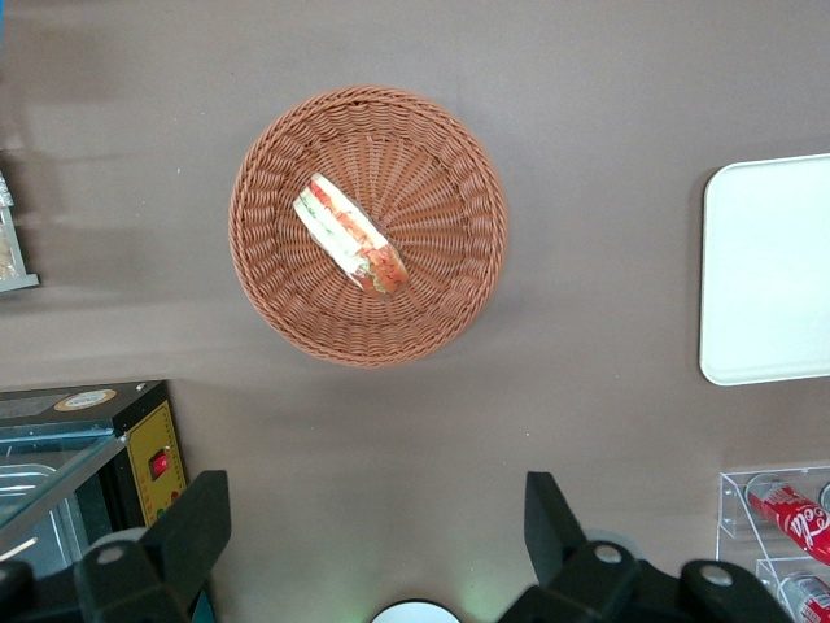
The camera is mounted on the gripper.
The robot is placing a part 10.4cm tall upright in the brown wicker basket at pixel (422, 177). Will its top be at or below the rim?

no

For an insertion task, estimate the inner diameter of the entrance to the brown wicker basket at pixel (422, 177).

27.6cm

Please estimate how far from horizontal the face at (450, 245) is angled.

12°

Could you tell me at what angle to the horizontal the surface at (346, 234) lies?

46°

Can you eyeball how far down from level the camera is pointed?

78°

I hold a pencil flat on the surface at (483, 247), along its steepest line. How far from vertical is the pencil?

37°

